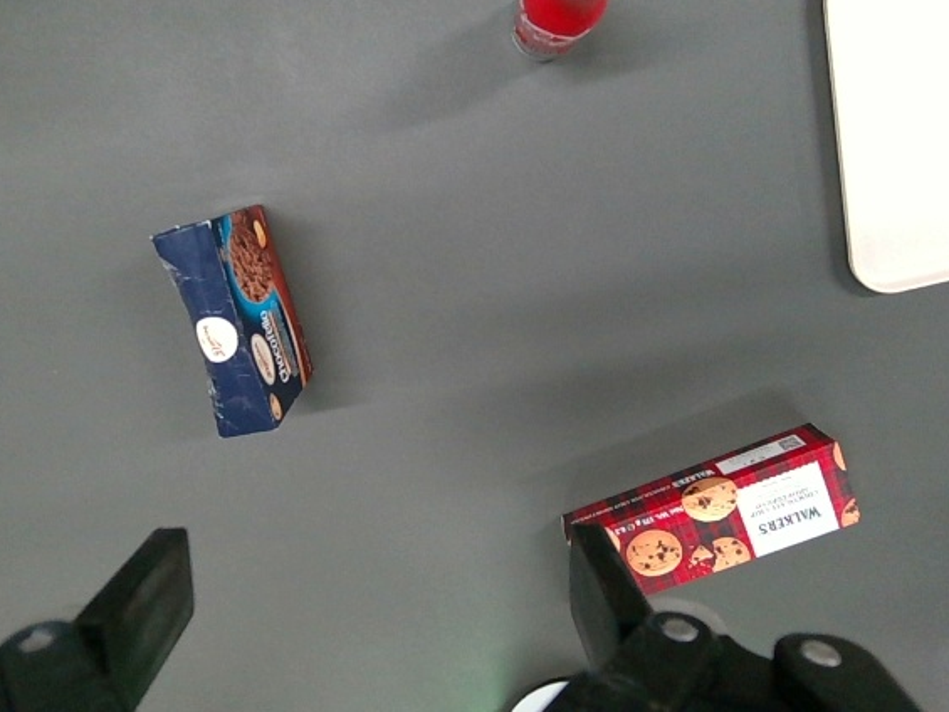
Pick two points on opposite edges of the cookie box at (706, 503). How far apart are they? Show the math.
Physical span ≈ 8.0 cm
Edge pixels: (694, 468), (729, 566)
Span in pixels = sqrt((729 - 694)^2 + (566 - 468)^2) = 104 px
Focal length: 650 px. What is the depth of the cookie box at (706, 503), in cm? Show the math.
Depth = focal length * physical span / span in pixels = 650 * 8.0 / 104 = 50.0 cm
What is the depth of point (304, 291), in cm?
52.3
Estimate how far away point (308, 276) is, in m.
0.520
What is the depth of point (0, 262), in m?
0.522
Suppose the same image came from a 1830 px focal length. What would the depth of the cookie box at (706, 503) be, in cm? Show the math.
Depth = focal length * physical span / span in pixels = 1830 * 8.0 / 104 = 140.8 cm
